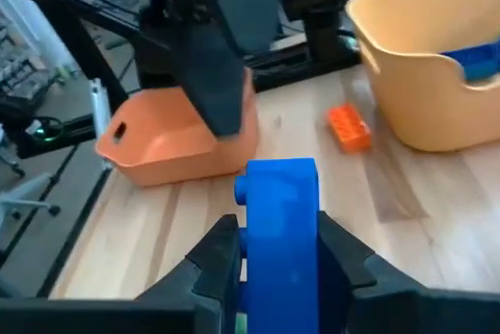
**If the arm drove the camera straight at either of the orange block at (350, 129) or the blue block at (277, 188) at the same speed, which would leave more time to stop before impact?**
the orange block

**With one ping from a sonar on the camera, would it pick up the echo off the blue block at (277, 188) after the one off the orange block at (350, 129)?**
no

